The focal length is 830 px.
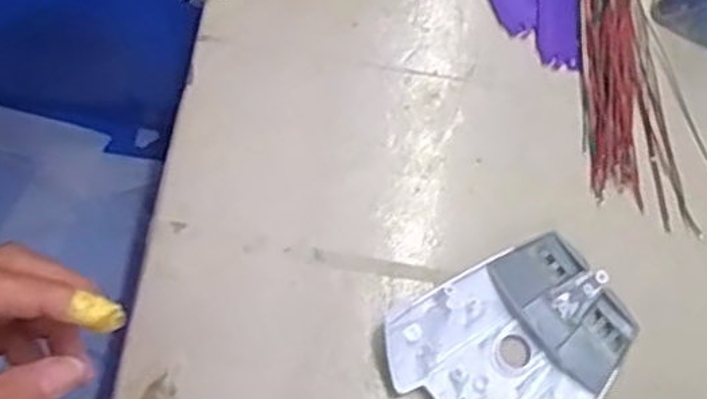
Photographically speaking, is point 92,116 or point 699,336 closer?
point 699,336

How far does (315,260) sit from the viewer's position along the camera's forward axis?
16.25 inches

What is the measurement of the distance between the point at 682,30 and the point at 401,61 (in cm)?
16.5

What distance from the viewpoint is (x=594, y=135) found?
1.452ft

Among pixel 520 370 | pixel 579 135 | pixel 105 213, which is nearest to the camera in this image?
pixel 520 370

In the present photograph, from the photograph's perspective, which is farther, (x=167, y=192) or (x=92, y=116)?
(x=92, y=116)

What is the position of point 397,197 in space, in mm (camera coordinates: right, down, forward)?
(23, -1, 420)

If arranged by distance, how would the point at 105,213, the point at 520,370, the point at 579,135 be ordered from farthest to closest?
the point at 105,213 → the point at 579,135 → the point at 520,370

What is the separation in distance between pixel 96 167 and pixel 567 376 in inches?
21.93

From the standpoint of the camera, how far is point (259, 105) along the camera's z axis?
1.408 feet

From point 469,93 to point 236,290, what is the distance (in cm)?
15.9

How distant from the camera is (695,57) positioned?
1.500 feet

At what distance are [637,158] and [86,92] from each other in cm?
56.1

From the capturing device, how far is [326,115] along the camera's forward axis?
43.0cm

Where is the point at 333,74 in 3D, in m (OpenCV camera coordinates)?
(-0.010, -0.067, 0.439)

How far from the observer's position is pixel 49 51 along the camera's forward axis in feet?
2.573

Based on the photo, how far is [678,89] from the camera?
1.473 ft

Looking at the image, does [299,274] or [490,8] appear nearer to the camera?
[299,274]

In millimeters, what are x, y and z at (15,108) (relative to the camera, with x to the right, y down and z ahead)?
(-327, -90, 833)

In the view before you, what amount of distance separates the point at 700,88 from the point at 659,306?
128 mm

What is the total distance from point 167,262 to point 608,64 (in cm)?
25.9

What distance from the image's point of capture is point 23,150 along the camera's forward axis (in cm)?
81.7

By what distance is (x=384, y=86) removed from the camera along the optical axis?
0.440m
